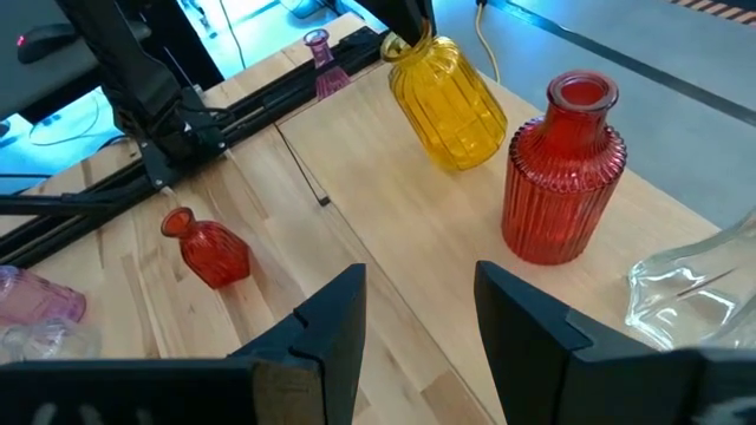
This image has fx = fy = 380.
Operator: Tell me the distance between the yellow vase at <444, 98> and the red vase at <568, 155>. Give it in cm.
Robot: 10.4 centimeters
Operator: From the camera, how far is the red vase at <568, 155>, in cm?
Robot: 19.2 centimeters
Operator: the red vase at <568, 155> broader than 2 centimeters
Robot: Yes
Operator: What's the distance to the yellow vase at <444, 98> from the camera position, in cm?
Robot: 26.6 centimeters
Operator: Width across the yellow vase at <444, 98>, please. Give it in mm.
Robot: 57 millimeters
